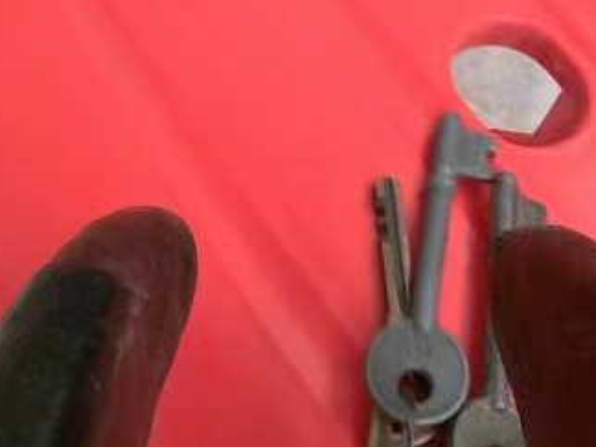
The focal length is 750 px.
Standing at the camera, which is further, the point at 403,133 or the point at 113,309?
the point at 403,133

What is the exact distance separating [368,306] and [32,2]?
0.102m

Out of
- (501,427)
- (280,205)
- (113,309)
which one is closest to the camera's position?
(113,309)

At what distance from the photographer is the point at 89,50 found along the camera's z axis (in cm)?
16.3

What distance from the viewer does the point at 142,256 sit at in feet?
0.265

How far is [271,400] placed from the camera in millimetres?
137

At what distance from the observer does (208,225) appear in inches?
5.86

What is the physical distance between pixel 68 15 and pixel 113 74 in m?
0.019

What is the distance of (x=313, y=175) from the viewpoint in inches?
6.03

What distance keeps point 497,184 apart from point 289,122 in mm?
45

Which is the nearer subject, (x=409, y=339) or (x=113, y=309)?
(x=113, y=309)

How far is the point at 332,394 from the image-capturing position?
137mm

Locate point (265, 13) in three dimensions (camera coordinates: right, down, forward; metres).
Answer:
(-0.008, -0.048, 0.167)

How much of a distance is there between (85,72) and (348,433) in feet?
0.308

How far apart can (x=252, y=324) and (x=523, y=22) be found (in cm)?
9.3

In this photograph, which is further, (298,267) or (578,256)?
(298,267)

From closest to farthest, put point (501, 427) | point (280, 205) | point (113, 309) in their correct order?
point (113, 309) → point (501, 427) → point (280, 205)

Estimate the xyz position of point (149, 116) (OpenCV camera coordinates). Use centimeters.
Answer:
(-3.2, -2.3, 15.7)

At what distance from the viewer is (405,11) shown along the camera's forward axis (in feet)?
0.552

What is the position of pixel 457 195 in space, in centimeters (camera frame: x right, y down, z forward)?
(3.3, -0.6, 15.3)

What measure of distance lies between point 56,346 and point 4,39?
122 mm

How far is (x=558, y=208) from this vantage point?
0.152m

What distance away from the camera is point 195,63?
6.38 inches
